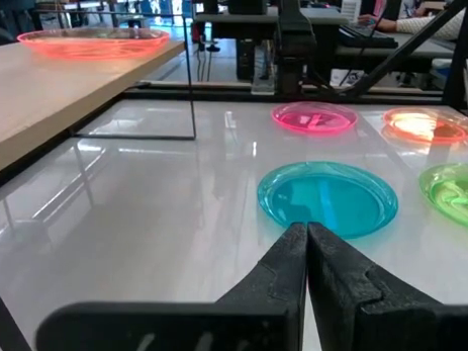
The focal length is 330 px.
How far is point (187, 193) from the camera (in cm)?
40.1
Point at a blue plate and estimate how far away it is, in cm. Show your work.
Location: (326, 192)
Opposite edges: (259, 185), (396, 211)
Size in the image = √((396 - 259)² + (211 - 185)²) = 139 px
Actual size ≈ 16.5 cm
Depth = focal length × actual size / size in the image = 330 × 16.5 / 139 = 39.2 cm
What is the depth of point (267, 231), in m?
0.343
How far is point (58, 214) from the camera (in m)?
0.358
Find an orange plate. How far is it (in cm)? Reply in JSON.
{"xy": [79, 44], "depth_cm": 35.0}
